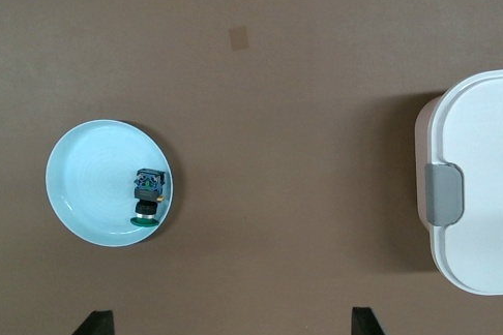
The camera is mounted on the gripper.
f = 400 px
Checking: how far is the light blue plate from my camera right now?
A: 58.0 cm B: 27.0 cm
A

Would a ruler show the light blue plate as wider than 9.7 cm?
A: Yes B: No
A

